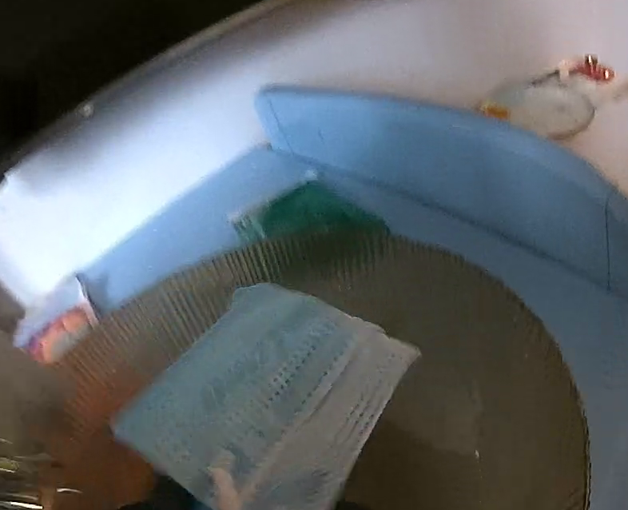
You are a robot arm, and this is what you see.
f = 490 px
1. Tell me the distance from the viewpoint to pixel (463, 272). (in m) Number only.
0.220
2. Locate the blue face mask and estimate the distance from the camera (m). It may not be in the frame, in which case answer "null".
(272, 387), 0.108 m
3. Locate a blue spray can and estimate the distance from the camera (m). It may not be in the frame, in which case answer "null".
null
